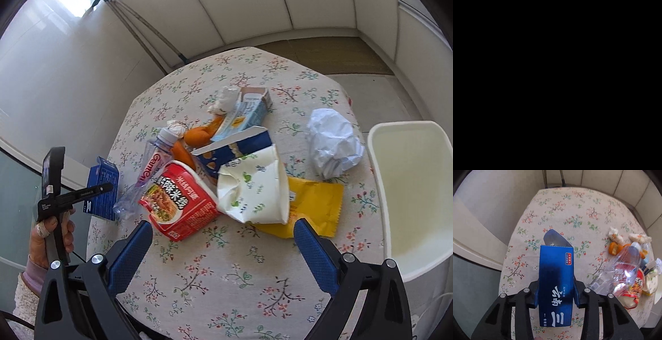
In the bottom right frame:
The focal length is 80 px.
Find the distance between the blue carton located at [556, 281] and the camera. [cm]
That's 8.5 centimetres.

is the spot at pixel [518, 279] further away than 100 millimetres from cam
yes

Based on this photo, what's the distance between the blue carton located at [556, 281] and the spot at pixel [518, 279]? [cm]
Around 12.9 centimetres, point to point.

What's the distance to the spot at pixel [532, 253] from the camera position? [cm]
Close to 18.8 centimetres.

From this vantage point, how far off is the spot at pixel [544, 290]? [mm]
It's 81 millimetres away.

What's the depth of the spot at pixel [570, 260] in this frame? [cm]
I'd say 9.1 centimetres.

